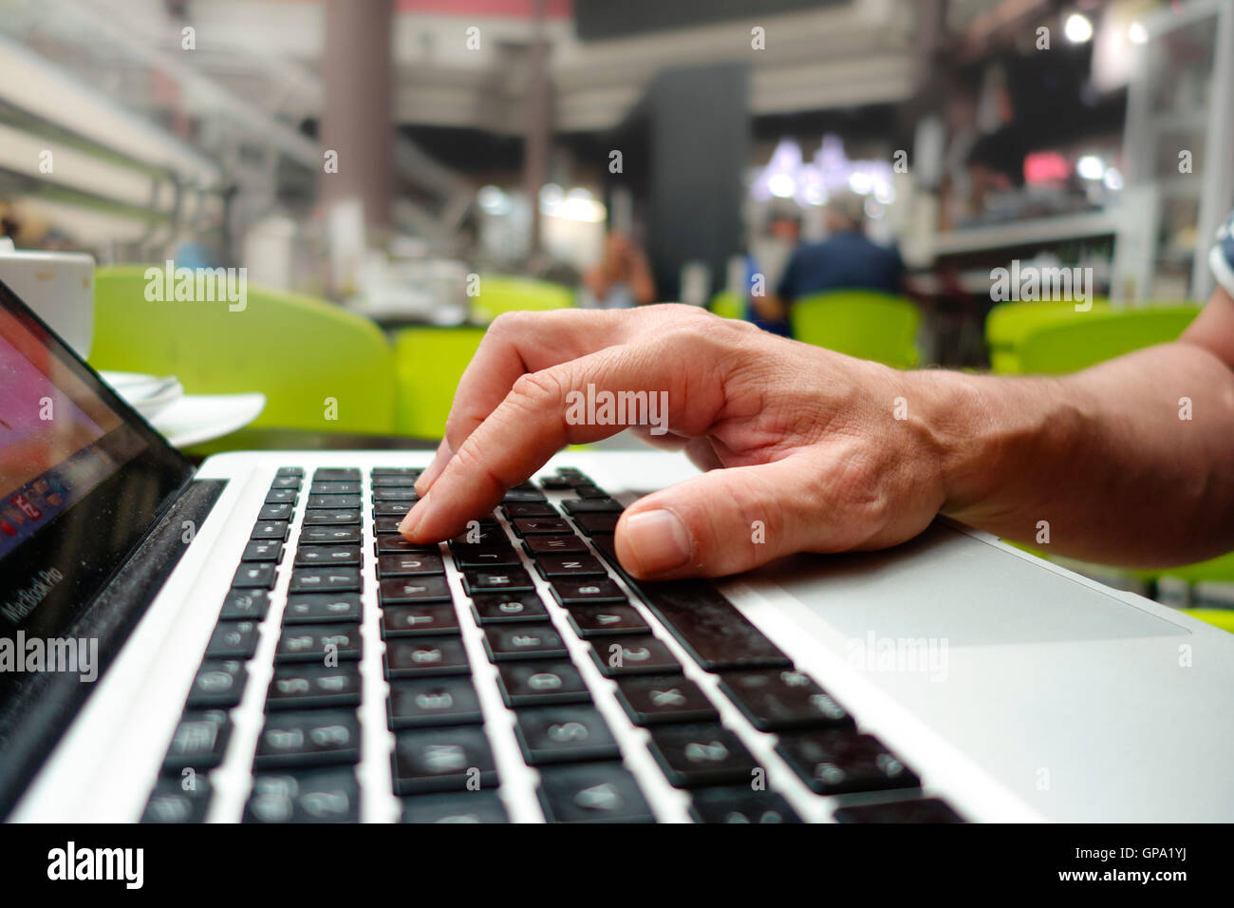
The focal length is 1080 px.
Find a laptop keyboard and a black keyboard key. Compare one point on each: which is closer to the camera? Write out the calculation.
Laptop keyboard: at (537, 677), depth ≈ 15.1 cm
Black keyboard key: at (711, 627), depth ≈ 17.2 cm
Comparison: 15.1 < 17.2
Answer: laptop keyboard
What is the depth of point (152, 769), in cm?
12.9
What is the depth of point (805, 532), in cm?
20.5
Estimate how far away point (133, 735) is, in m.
0.135
